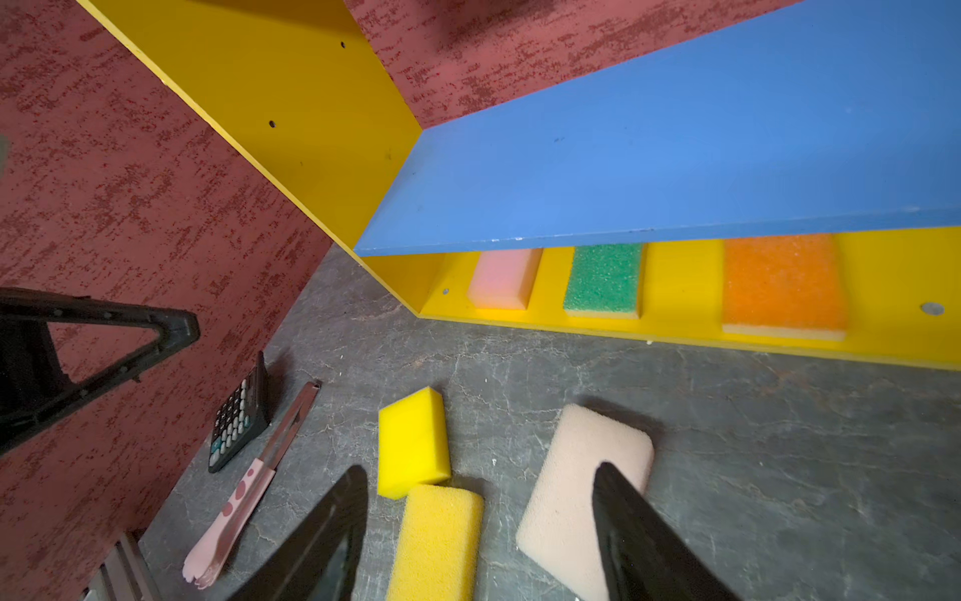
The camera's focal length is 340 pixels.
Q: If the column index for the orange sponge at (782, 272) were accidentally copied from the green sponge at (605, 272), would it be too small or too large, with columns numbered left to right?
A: too small
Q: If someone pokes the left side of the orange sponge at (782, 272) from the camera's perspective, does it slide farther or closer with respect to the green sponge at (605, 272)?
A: farther
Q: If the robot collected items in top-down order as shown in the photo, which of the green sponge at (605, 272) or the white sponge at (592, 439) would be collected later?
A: the white sponge
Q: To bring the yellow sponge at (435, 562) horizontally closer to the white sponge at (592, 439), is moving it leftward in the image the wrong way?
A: yes
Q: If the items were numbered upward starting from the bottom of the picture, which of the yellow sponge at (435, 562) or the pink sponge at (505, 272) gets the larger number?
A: the pink sponge
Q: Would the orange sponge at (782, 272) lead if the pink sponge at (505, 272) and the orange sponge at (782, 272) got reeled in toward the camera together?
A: yes
